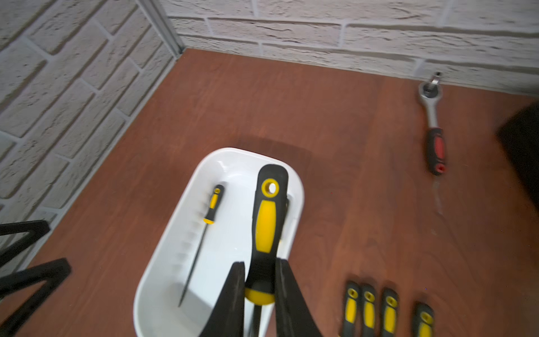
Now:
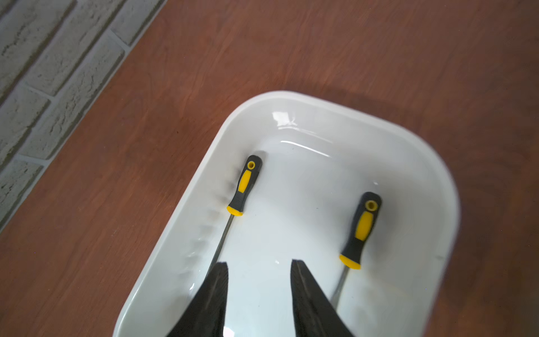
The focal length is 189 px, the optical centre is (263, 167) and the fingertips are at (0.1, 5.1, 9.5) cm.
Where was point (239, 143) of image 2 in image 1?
[209, 178]
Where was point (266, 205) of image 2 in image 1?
[228, 215]
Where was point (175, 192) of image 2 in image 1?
[168, 216]
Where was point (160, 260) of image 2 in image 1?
[160, 256]
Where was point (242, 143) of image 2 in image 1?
[211, 178]
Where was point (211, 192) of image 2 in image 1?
[192, 210]
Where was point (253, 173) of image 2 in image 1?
[219, 195]
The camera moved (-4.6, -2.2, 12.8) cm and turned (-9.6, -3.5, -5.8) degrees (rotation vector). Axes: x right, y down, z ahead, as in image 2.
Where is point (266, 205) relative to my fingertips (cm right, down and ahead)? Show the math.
In image 1: (228, 215)
Lens distortion: small
With the camera's turn undone = (228, 215) rotated by (9.6, 3.5, 5.8) degrees = (238, 179)
Shift in x = 238 - 266 = -28 px
Pixels from centre = 238 - 263 = -25 px
Depth = (focal length * move right - pixels from centre * move ahead) / shift = (189 * (-4.6) - (-25) * 12.8) / (-28) = (-869.4 - (-320)) / (-28) = -549.4 / (-28) = 19.6 cm
Right of the camera ~ 0.3 cm
Down from the camera ~ 3.7 cm
From the fingertips = (right, down, depth) - fingertips = (0.3, 3.7, 19.6) - (0.1, 5.1, 9.5) = (0.2, -1.4, 10.1) cm
Between the fingers? no
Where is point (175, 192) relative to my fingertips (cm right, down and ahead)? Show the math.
In image 1: (168, 216)
Lens distortion: small, but non-square pixels can throw off triangulation
Depth ~ 23.3 cm
Right of the camera ~ -10.8 cm
Down from the camera ~ 2.9 cm
From the fingertips = (right, down, depth) - fingertips = (-10.8, 2.9, 23.3) - (0.1, 5.1, 9.5) = (-10.9, -2.2, 13.8) cm
Between the fingers? no
